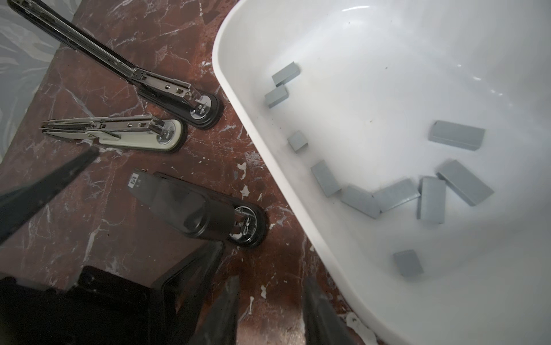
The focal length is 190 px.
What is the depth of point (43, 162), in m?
0.347
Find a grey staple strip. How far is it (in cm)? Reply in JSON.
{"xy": [473, 191], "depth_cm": 12.2}
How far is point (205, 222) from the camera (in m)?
0.116
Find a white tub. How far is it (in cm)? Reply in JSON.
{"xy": [400, 65], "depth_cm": 16.1}
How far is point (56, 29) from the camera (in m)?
0.241
